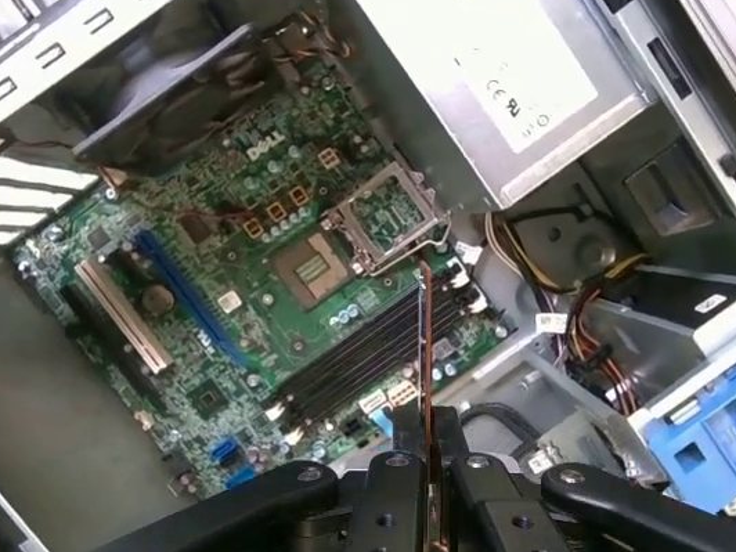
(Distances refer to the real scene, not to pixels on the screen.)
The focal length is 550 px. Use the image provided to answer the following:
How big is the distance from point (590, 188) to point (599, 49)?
0.17 m

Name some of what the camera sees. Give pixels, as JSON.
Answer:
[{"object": "ram", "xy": [425, 338]}]

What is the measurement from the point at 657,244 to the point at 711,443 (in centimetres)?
14.4

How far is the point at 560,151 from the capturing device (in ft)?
0.73

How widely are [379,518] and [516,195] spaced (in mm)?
164

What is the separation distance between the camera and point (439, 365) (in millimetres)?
372

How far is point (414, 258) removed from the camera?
36.7cm

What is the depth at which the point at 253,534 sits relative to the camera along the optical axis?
3.75 inches

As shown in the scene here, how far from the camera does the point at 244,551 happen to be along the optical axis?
0.09 m

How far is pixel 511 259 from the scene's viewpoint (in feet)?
1.22

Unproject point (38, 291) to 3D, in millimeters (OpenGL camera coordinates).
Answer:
(-219, -10, -368)

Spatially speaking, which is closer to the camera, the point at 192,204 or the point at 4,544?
the point at 4,544

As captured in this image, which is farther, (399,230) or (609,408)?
(399,230)

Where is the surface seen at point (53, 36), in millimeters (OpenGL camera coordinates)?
(-116, 88, -203)

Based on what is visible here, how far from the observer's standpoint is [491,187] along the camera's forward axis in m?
0.22

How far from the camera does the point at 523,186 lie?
224mm

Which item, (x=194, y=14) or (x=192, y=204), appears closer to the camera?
(x=194, y=14)

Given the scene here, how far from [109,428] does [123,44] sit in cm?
24.3
